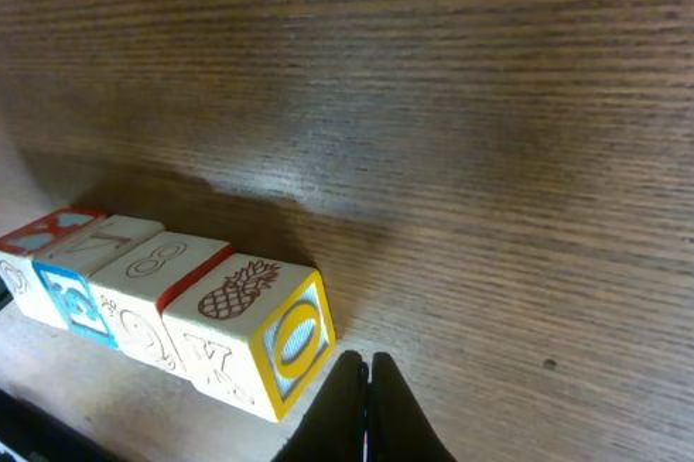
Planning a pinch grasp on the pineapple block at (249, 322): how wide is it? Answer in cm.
The pineapple block at (249, 322): about 4.2 cm.

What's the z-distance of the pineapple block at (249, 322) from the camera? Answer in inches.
Looks like 4.3 in.

